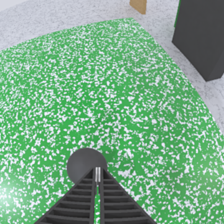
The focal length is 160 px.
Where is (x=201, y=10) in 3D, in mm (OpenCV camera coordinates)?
(794, -859, 993)

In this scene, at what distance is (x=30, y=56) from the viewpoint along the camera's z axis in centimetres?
33.9

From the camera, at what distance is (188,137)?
0.743 feet

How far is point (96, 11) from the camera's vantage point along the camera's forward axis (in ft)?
6.876

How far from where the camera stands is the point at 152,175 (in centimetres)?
19.8

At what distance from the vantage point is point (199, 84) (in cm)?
127.7

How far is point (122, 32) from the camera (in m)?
0.381

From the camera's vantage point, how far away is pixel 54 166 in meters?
0.203

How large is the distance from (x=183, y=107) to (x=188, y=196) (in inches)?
5.79

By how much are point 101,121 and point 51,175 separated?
0.112m

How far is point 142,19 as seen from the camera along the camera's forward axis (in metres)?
1.925

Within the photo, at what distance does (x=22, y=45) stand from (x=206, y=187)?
0.534 meters

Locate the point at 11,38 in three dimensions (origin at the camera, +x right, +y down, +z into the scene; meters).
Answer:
(-1.496, -1.126, 1.821)

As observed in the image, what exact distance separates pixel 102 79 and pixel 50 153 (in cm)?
16.2

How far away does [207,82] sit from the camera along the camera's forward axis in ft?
4.257

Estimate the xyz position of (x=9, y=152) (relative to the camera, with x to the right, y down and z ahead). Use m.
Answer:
(-0.167, 0.067, 0.211)
